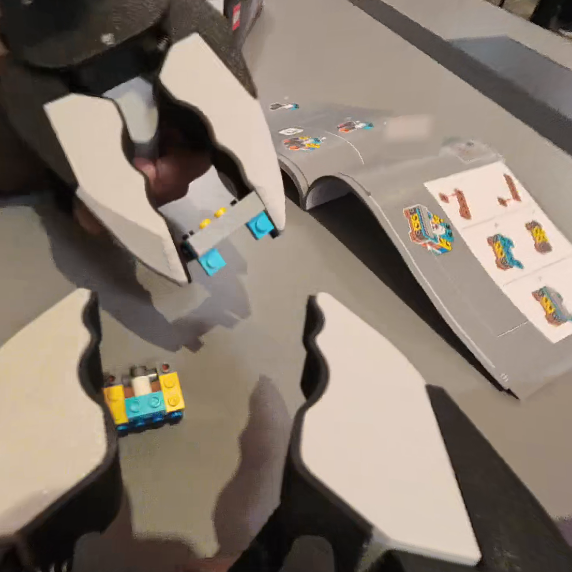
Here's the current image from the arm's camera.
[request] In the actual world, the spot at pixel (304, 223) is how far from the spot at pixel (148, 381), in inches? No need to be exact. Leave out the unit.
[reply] 7
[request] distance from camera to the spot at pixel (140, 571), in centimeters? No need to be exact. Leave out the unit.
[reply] 14
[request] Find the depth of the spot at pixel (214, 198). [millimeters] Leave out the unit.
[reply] 306
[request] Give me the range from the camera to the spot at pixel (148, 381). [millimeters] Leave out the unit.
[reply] 164
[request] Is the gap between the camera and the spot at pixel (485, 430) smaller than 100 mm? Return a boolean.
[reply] false
